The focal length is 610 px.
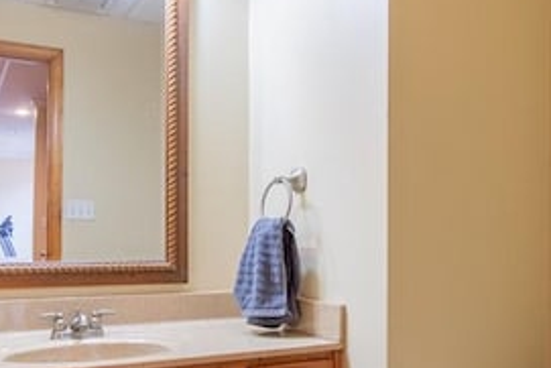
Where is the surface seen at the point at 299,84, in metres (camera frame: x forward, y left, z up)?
(1.92, -0.07, 0.30)

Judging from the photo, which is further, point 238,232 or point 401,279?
point 238,232

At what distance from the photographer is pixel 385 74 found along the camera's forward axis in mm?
1564

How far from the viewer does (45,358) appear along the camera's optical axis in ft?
5.24

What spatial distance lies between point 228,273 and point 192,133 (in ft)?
1.61

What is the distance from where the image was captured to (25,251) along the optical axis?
5.85ft

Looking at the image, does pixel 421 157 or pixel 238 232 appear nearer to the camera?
pixel 421 157

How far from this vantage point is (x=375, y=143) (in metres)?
1.58

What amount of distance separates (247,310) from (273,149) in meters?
0.56

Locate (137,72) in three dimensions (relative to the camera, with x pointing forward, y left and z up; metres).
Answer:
(2.01, 0.45, 0.35)

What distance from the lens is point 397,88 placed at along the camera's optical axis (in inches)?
61.5

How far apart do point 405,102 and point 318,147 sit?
1.09 feet

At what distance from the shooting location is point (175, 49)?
206 cm

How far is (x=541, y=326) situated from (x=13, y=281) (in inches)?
61.5

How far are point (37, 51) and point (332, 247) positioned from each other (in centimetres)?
106

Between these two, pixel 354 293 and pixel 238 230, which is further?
pixel 238 230

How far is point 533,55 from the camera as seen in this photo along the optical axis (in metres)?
1.85

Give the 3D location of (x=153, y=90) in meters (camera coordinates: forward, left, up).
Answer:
(2.03, 0.40, 0.30)

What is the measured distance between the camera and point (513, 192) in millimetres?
1763

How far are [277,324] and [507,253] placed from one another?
0.68 meters

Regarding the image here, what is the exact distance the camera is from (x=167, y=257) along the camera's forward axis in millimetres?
1984
